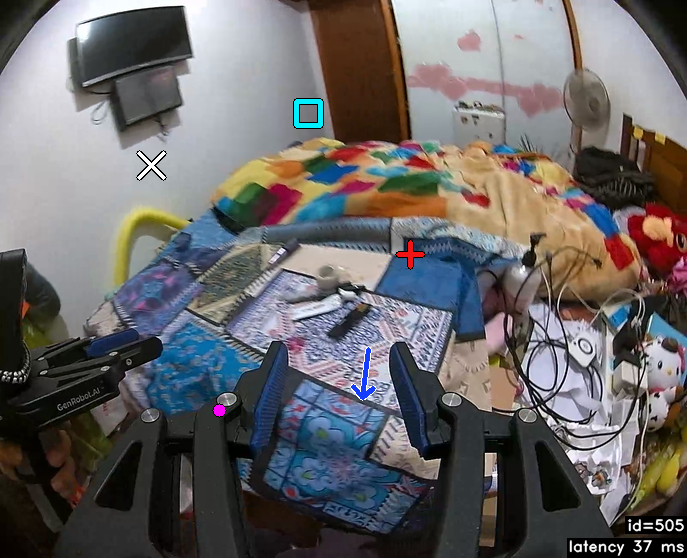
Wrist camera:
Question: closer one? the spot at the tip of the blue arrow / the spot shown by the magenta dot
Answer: the spot shown by the magenta dot

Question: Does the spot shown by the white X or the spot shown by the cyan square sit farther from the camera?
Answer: the spot shown by the cyan square

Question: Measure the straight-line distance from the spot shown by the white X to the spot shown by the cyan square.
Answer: approx. 1.79 m

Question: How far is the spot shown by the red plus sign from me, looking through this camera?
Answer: approx. 0.52 m

